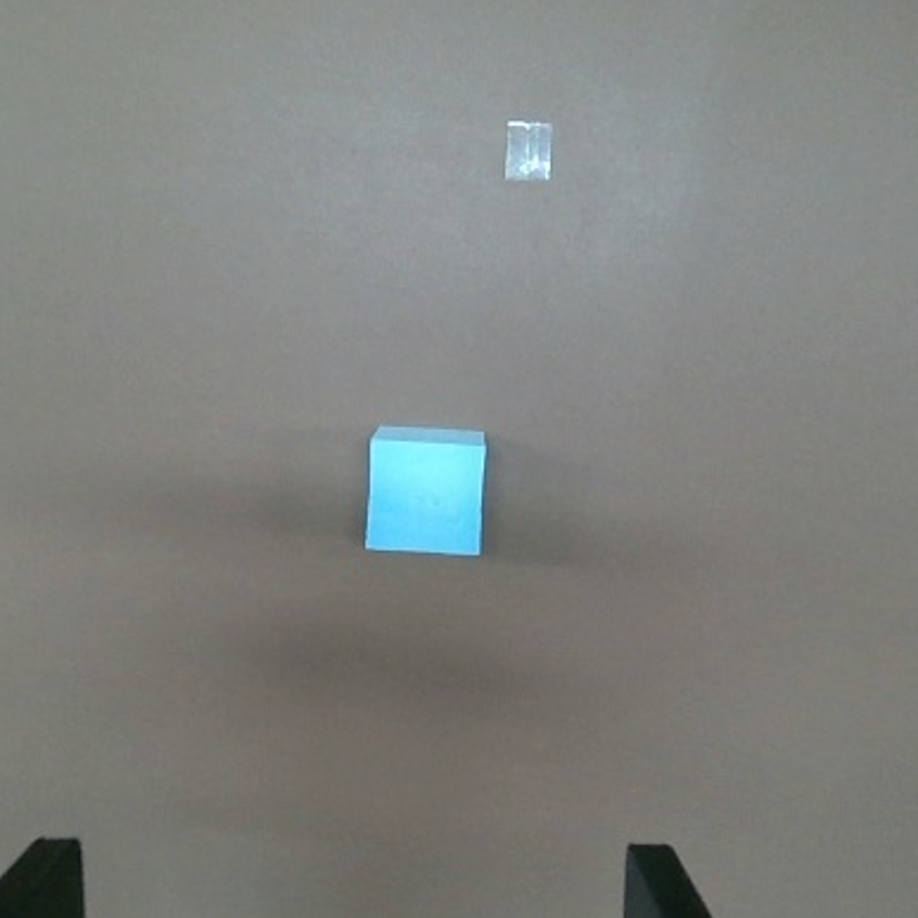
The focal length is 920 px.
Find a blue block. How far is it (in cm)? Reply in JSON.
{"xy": [425, 468], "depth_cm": 48.5}
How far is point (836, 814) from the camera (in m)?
0.578
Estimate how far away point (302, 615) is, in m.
0.564
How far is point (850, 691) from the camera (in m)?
0.561
